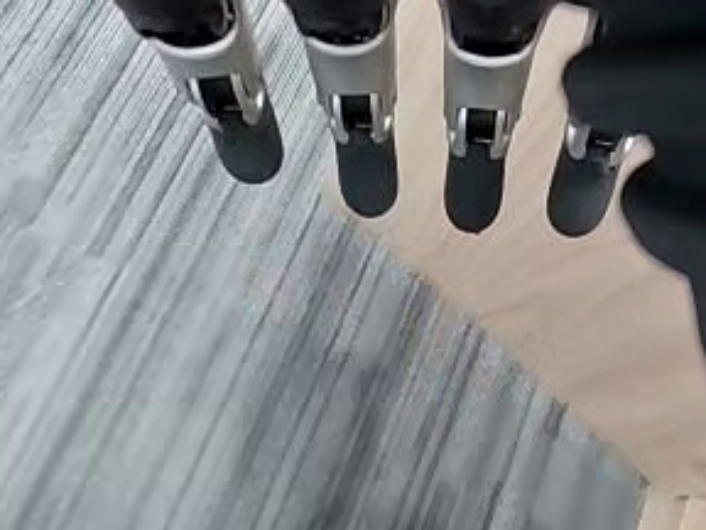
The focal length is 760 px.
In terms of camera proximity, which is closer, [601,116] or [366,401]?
[601,116]

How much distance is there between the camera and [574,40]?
0.391m

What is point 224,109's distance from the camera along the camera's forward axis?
161mm

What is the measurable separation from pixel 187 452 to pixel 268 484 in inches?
2.60

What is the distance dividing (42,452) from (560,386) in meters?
0.405

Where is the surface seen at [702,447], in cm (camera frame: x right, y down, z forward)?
(26.5, 13.6, 54.5)

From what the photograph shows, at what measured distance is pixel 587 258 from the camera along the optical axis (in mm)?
493

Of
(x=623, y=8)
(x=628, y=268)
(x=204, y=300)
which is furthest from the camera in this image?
(x=204, y=300)

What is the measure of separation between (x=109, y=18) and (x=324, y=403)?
0.359m

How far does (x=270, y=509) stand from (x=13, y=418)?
19.5cm

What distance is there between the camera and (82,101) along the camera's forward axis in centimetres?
65.7

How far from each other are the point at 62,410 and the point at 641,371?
42.5cm

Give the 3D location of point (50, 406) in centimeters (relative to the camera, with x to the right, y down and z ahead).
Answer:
(-22.0, 10.4, 56.9)

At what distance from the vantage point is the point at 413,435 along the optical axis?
0.626 metres

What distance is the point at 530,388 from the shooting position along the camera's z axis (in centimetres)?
66.9

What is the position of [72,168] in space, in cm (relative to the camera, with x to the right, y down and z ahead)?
(-21.5, -7.1, 63.6)

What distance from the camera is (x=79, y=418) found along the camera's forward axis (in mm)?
570

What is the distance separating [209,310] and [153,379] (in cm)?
7.0

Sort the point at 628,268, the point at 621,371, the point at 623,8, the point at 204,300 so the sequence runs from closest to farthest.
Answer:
the point at 623,8 → the point at 628,268 → the point at 621,371 → the point at 204,300

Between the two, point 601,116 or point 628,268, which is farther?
point 628,268

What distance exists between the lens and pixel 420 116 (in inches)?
20.23

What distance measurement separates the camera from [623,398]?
0.574 meters
